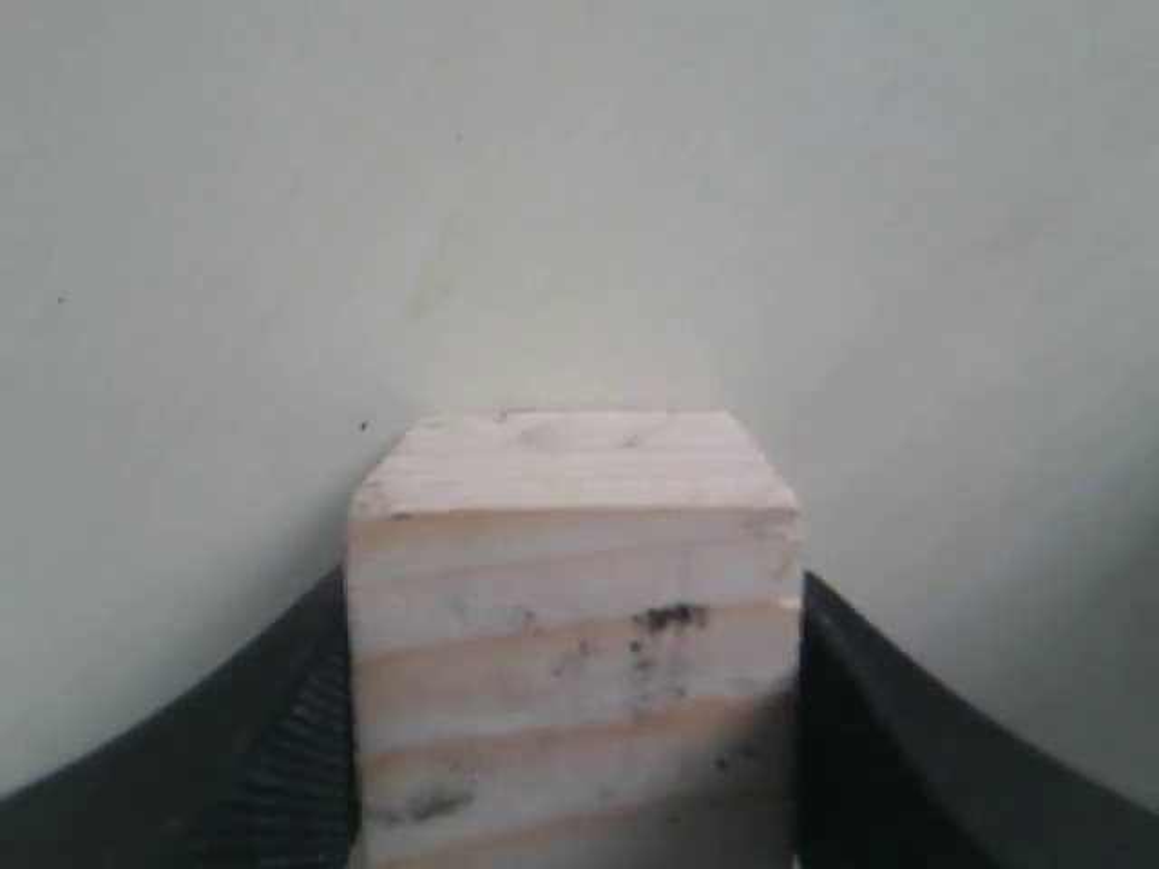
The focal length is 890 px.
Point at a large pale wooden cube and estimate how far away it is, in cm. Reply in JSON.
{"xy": [573, 583], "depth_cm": 9.3}
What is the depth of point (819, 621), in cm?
9.8
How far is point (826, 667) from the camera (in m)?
0.091
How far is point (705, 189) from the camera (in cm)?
13.6
